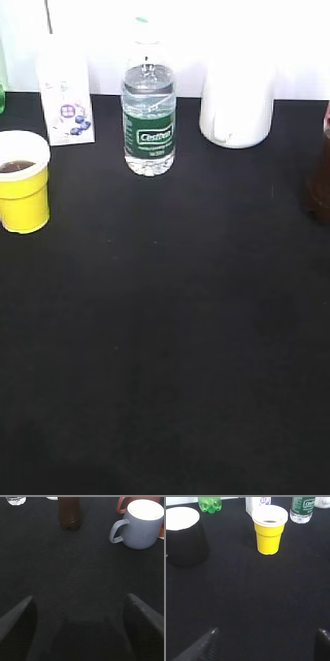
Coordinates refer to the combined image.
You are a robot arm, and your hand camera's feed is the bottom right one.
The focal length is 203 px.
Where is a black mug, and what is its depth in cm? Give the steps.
Position in the image: (179, 534)
Edge pixels: (166, 509), (183, 567)
Span in pixels = √((183 − 166)² + (567 − 509)²) = 60 px
Real span ≈ 11.5 cm
Depth = focal length × real span / span in pixels = 203 × 11.5 / 60 = 38.9 cm
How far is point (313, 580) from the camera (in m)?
0.401
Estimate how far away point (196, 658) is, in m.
0.079
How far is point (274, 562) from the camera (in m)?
0.433
